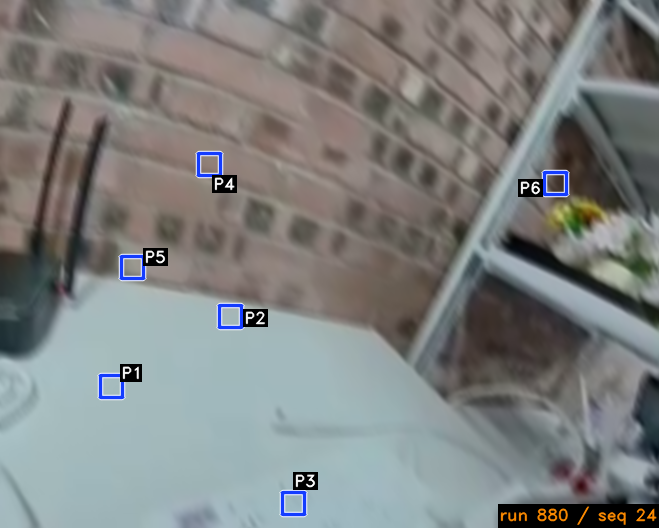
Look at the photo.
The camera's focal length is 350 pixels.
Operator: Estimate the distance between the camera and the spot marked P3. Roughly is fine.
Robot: 202 mm
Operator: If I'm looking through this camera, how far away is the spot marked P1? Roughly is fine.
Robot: 287 mm
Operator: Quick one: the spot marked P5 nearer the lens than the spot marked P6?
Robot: yes
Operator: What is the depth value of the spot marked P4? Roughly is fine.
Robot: 535 mm
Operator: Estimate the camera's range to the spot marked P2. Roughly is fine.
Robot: 533 mm
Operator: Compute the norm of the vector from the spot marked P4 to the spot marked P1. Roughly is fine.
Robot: 351 mm
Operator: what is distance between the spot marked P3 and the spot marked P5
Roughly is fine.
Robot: 457 mm
